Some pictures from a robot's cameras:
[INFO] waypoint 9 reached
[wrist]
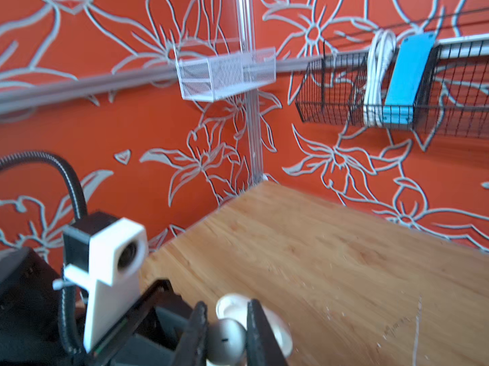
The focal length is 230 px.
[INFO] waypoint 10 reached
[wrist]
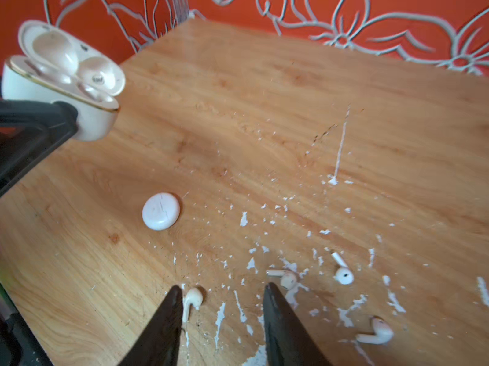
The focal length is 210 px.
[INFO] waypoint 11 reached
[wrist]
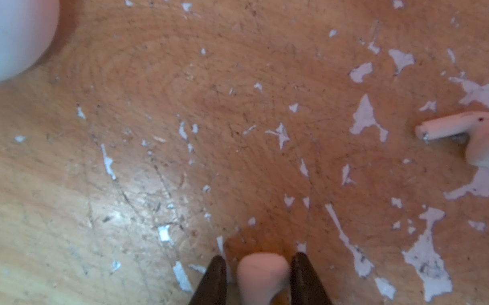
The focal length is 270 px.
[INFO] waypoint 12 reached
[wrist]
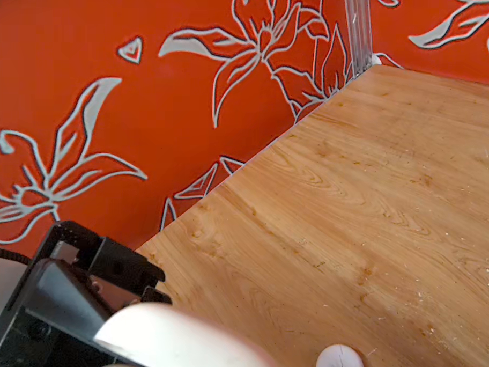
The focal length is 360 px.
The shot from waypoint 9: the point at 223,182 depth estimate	86.0 centimetres
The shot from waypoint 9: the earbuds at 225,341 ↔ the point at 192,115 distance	68.2 centimetres
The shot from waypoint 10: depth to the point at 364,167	32.5 centimetres
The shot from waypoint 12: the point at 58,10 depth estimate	50.4 centimetres
